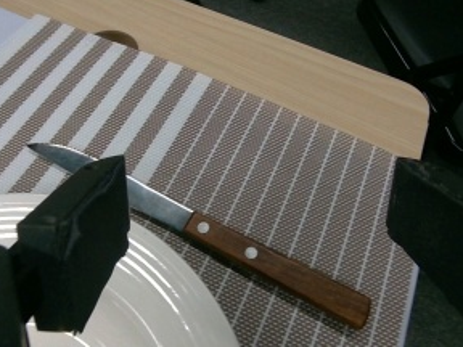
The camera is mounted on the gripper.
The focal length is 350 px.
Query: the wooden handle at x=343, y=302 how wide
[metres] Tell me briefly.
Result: Edge to edge, the wooden handle at x=343, y=302 spans 0.013 metres.
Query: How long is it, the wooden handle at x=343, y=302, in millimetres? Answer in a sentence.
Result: The longest measurement of the wooden handle at x=343, y=302 is around 96 millimetres.
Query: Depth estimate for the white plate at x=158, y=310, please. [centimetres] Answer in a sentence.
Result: From the viewpoint of this photo, the white plate at x=158, y=310 is 14.1 centimetres away.
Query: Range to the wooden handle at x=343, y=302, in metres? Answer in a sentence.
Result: The estimated depth of the wooden handle at x=343, y=302 from the camera is 0.164 metres.
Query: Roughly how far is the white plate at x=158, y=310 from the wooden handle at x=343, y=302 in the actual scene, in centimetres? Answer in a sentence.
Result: The white plate at x=158, y=310 and the wooden handle at x=343, y=302 sit about 8.6 centimetres from each other.
